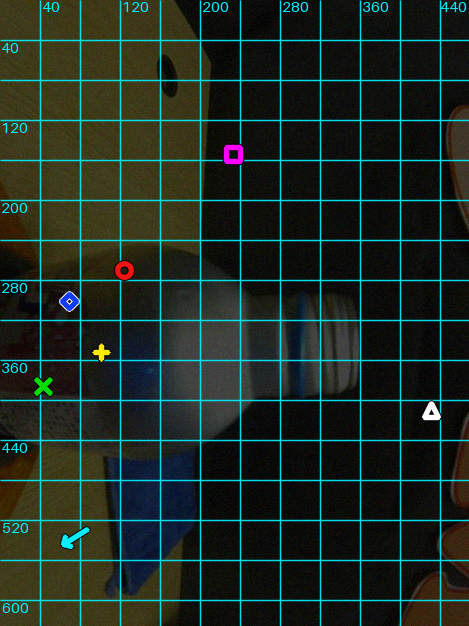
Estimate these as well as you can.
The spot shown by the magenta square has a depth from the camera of 510 millimetres.
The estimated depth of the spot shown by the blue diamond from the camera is 89 millimetres.
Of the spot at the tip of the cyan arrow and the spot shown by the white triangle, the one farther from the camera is the spot shown by the white triangle.
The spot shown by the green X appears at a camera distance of 85 millimetres.
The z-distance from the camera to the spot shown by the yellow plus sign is 82 millimetres.
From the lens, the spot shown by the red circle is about 91 millimetres away.
